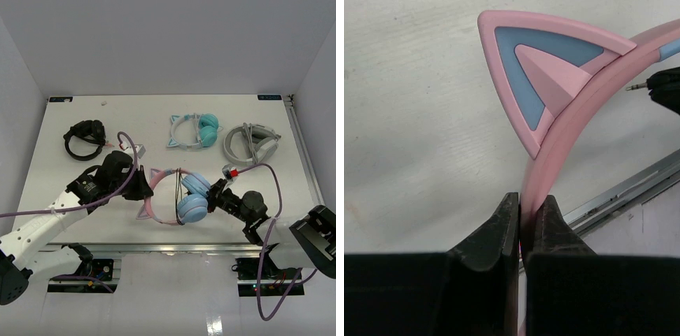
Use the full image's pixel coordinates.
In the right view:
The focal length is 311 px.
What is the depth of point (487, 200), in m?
0.304
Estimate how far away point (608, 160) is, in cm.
36.4
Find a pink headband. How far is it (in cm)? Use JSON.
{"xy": [569, 131], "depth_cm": 11.1}
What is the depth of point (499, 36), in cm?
10.1
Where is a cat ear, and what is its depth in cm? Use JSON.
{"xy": [535, 77], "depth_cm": 10.5}
